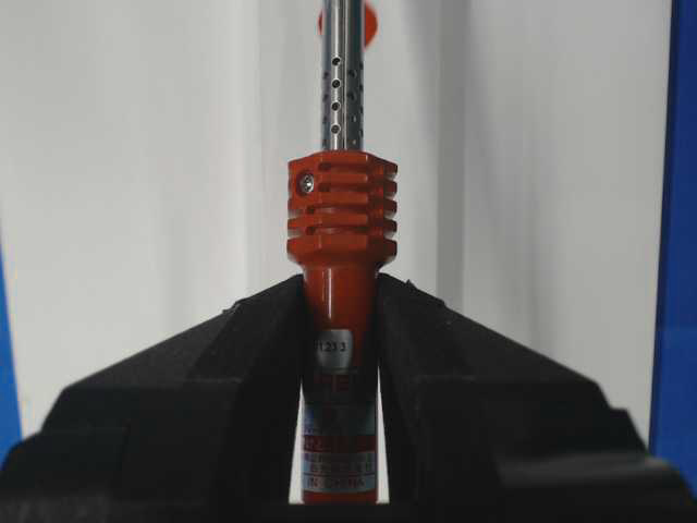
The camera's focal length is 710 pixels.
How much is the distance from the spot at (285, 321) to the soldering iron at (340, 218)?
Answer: 3.6 cm.
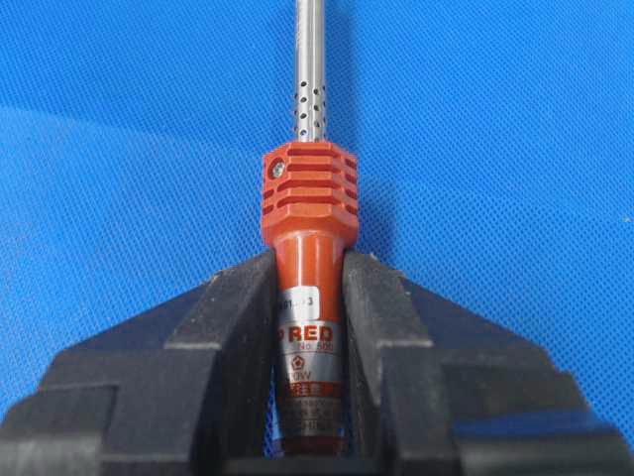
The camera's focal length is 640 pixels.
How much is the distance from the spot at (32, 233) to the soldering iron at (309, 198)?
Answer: 7.2 cm.
